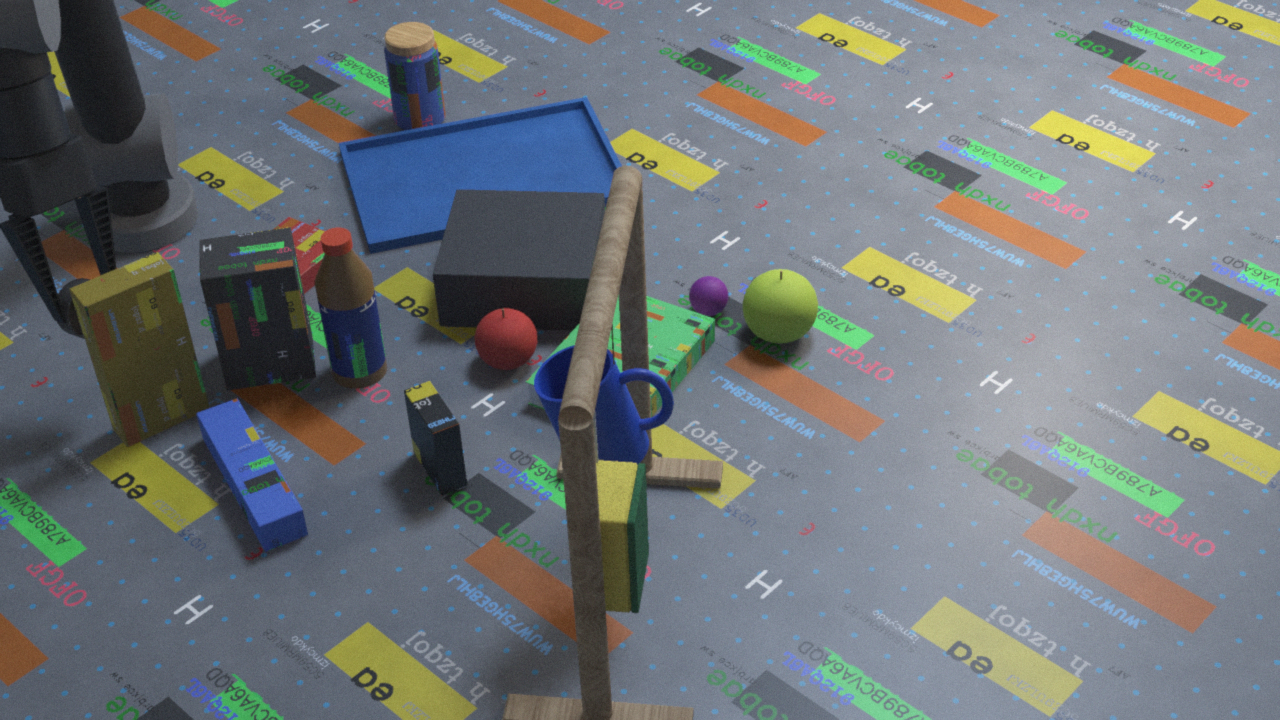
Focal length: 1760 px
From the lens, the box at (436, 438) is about one hundred sixty-six centimetres away.
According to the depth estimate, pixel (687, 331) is one hundred eighty-four centimetres from the camera.
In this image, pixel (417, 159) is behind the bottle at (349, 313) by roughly thirty-seven centimetres.
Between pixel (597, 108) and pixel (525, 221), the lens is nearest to pixel (525, 221).
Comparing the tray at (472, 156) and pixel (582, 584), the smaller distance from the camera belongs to pixel (582, 584).
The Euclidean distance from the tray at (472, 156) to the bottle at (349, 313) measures forty-four centimetres.
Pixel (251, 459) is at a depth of one hundred seventy-one centimetres.
